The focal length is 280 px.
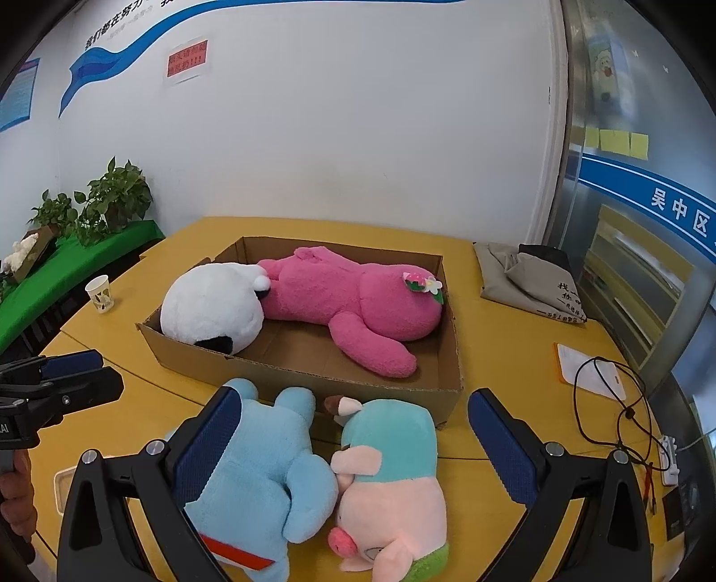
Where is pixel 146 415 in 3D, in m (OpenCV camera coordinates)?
(-0.299, 0.153, 0.287)

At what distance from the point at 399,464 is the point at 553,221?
995 mm

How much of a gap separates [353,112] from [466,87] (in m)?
0.39

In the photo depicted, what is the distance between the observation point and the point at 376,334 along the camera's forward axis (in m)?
0.40

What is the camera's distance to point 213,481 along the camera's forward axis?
167mm

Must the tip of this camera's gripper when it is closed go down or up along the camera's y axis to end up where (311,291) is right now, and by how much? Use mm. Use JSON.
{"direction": "up", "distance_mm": 63}

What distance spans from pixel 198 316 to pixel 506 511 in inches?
17.73

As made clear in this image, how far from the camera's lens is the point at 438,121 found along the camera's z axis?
27.61 inches

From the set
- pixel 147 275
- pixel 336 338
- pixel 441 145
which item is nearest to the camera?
pixel 336 338

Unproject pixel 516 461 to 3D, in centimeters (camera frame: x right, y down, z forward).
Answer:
(5.2, 5.0, 6.8)

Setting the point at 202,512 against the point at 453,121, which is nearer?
the point at 202,512

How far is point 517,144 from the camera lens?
2.236ft

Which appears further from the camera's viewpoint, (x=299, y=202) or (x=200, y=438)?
(x=299, y=202)

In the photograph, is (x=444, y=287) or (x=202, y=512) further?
(x=444, y=287)

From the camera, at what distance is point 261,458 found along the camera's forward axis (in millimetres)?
199

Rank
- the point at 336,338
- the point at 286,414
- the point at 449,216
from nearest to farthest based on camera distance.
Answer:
1. the point at 286,414
2. the point at 336,338
3. the point at 449,216

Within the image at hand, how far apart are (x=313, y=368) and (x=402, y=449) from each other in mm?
213

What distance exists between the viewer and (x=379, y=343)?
386mm

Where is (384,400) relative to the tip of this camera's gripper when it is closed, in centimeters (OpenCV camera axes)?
(2.8, 5.4, 13.2)

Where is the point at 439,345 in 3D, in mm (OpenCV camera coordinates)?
(134, 60, 426)

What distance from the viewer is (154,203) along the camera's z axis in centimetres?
100.8

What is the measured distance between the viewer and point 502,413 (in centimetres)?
8.8

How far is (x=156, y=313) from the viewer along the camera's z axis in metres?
0.35

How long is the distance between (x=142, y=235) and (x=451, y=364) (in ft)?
4.58

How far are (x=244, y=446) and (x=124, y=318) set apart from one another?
0.49 m

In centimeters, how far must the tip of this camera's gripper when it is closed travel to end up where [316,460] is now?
14.4

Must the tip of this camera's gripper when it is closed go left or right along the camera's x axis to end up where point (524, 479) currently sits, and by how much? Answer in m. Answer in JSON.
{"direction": "right", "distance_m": 0.051}
